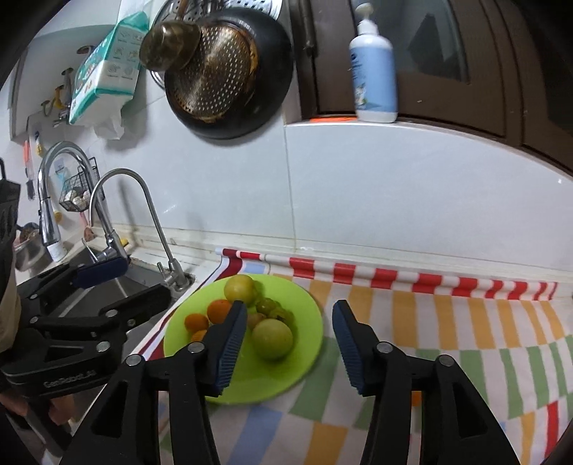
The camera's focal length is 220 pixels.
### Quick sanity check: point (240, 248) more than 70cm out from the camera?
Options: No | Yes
No

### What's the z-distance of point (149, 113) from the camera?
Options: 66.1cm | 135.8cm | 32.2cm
32.2cm

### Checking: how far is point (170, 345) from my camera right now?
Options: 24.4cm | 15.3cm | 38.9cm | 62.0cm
24.4cm

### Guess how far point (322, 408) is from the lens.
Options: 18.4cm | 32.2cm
18.4cm

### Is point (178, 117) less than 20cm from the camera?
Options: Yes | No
No

